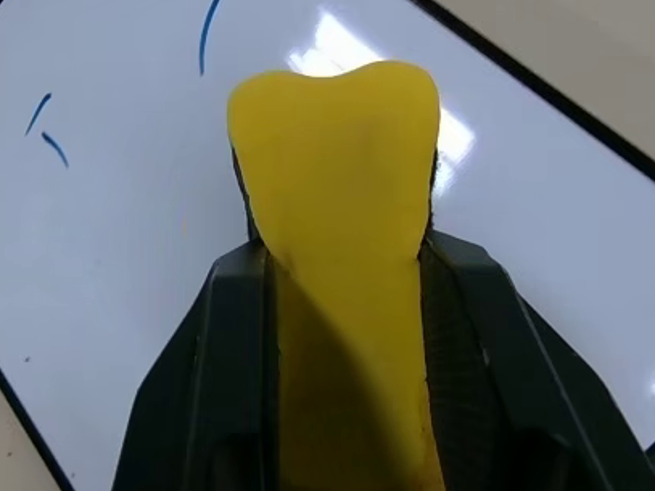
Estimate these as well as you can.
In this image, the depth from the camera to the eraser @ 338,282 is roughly 9.4 centimetres.
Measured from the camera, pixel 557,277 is 17.8 centimetres away.
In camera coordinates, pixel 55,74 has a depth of 24.1 centimetres.
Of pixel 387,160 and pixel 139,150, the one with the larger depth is pixel 139,150.
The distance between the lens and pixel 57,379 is 22.9 centimetres.
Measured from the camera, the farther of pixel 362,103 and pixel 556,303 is pixel 556,303.
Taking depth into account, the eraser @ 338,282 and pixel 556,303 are 10.2 centimetres apart.
